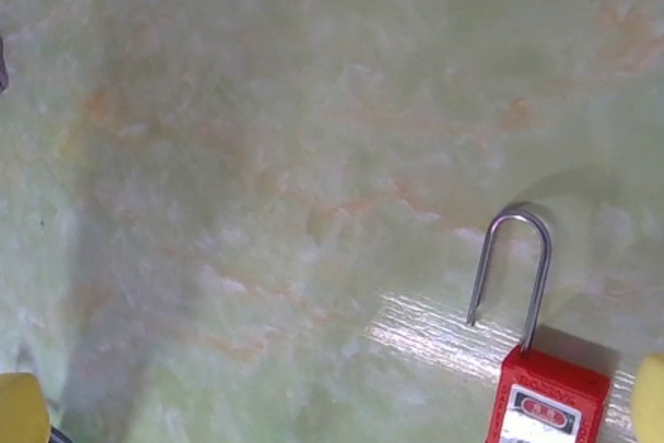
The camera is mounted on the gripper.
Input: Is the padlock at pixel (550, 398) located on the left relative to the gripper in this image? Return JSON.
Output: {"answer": false}
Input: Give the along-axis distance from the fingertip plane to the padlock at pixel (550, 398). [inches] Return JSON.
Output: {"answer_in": 3.9}
